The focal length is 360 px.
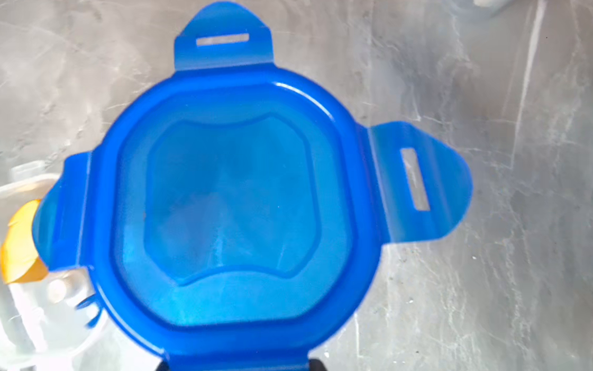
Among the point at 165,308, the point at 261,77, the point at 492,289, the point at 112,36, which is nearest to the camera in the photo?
the point at 165,308

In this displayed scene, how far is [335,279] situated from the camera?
0.298 feet

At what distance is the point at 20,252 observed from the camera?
0.514 ft

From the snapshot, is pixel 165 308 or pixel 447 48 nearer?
pixel 165 308

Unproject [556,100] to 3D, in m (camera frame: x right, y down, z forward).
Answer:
(0.180, -0.057, 0.283)

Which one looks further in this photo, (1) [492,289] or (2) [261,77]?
(1) [492,289]

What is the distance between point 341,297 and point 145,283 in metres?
0.049

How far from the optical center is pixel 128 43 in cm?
29.3

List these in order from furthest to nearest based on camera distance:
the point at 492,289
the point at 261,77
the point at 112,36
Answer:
1. the point at 112,36
2. the point at 492,289
3. the point at 261,77

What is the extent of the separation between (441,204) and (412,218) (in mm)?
11

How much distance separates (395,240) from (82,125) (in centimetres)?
29.2

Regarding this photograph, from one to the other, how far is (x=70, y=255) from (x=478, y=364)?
273mm

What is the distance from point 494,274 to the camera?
27.3 centimetres

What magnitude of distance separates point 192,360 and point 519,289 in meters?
0.259

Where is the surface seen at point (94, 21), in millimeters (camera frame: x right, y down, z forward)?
(-184, -139, 295)

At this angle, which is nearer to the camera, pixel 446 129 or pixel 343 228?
pixel 343 228

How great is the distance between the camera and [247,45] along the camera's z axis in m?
0.116

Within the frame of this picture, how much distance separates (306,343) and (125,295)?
45 millimetres

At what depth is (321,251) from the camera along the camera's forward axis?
0.301 ft

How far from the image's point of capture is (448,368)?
0.877ft

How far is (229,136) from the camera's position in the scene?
0.102m

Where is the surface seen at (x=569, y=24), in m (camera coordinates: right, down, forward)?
(0.194, -0.109, 0.289)

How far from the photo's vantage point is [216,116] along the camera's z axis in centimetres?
10.4
